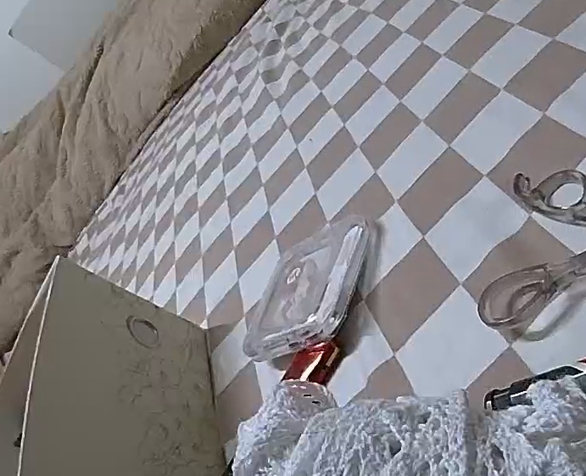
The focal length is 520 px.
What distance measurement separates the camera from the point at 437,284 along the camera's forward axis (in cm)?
20.6

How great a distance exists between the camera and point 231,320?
0.33 meters

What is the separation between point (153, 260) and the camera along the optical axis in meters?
0.53

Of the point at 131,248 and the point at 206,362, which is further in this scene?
the point at 131,248

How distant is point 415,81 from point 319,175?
0.09 metres

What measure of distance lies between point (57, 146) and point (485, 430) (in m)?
1.06

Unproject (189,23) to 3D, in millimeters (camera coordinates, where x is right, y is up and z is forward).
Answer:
(-188, 355, 812)

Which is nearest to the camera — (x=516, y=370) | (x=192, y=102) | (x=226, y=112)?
(x=516, y=370)

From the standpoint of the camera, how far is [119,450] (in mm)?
236

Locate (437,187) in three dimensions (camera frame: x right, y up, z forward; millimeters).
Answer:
(67, 24, 239)

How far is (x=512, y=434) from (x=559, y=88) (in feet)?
0.61

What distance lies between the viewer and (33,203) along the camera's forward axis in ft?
3.22

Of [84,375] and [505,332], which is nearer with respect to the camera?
[505,332]

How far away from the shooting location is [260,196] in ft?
1.29

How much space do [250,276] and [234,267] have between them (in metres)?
0.03

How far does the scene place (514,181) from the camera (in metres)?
0.20

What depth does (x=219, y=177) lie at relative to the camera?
489mm

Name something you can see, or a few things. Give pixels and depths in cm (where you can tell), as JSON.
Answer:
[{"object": "clear case", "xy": [313, 287]}, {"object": "beige cardboard container", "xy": [115, 409], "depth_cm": 25.6}]
